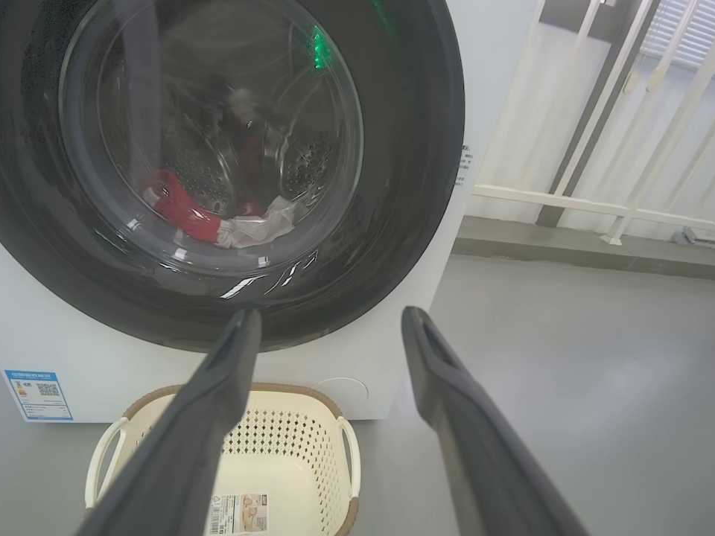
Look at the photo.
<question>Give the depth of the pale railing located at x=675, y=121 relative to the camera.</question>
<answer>1521 mm.</answer>
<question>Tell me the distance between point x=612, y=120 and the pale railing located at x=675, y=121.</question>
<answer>238 mm.</answer>
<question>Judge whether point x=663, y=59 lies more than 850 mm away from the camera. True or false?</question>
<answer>True.</answer>
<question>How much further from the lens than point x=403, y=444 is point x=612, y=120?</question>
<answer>901 mm.</answer>
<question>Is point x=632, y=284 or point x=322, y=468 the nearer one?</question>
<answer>Point x=322, y=468.</answer>
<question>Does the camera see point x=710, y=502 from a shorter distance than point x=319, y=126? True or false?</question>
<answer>False.</answer>
